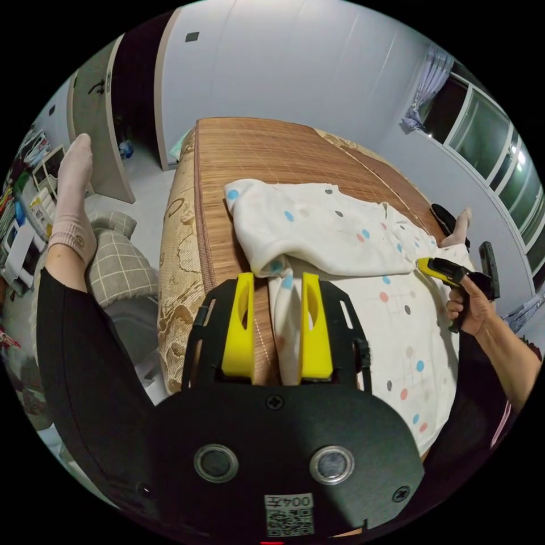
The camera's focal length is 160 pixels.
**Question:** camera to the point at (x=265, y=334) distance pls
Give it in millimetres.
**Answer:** 234 millimetres

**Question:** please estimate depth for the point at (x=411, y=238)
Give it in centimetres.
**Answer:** 48.5 centimetres

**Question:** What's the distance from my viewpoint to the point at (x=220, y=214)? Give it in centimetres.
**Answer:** 32.9 centimetres

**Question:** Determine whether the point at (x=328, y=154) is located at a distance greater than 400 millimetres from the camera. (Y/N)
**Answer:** Y

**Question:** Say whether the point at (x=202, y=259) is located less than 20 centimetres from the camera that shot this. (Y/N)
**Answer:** N

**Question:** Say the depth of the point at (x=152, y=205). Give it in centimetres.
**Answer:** 129.7 centimetres

